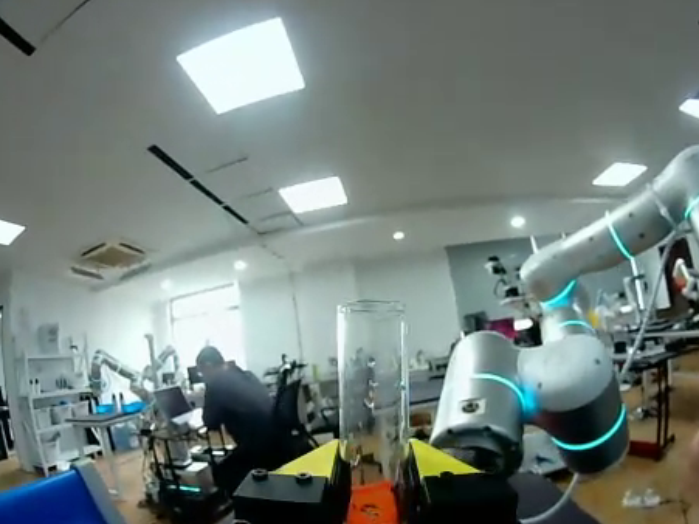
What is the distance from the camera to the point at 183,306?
5.608m

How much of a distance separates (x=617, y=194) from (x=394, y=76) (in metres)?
4.181

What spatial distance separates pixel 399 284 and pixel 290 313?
1.845 meters

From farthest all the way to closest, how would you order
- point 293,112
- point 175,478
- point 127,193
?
1. point 127,193
2. point 293,112
3. point 175,478

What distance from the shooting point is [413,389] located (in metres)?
2.005

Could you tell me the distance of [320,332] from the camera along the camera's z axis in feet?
17.095

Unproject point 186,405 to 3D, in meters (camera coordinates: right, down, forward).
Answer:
(-1.198, 0.973, 2.000)

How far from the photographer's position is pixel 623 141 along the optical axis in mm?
2368

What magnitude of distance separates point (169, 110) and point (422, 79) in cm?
161.9

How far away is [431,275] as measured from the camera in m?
5.346

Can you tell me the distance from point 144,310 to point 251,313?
2156mm

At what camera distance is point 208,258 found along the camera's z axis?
162.93 inches

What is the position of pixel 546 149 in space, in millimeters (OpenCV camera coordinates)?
(1907, -1217, 2745)

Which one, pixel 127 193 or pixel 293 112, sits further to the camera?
pixel 127 193

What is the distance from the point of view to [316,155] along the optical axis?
2675 millimetres

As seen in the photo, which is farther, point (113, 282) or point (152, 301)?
point (152, 301)

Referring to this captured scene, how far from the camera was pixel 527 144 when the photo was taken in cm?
269.6

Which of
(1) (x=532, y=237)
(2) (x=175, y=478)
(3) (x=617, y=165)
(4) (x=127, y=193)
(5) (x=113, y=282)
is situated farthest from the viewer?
(1) (x=532, y=237)

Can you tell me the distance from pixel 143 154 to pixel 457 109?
2.348 metres

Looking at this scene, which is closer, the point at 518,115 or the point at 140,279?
the point at 518,115

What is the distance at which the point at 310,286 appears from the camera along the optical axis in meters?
5.440

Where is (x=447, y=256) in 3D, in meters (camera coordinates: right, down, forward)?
(1.643, -0.119, 5.423)

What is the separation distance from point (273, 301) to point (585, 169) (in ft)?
16.381
